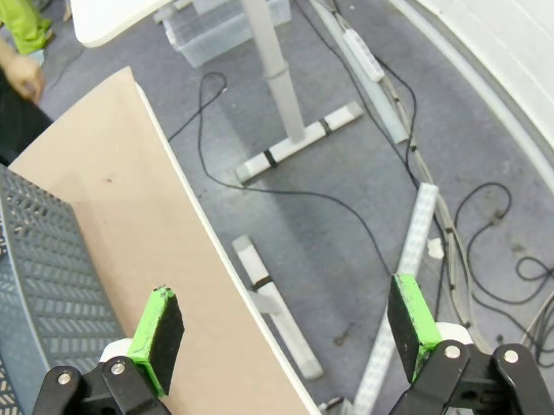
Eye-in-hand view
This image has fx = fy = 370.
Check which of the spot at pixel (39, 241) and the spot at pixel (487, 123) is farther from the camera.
Looks like the spot at pixel (487, 123).
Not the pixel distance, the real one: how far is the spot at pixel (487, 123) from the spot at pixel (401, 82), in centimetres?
roughly 36 centimetres
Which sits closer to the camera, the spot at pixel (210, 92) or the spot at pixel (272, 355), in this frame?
The spot at pixel (272, 355) is closest.
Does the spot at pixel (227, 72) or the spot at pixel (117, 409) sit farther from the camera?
It's the spot at pixel (227, 72).
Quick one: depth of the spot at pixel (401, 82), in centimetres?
Looks like 132 centimetres.
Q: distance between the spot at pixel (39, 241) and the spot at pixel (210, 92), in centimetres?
approx 131 centimetres
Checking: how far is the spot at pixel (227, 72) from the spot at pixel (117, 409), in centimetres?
Close to 155 centimetres.
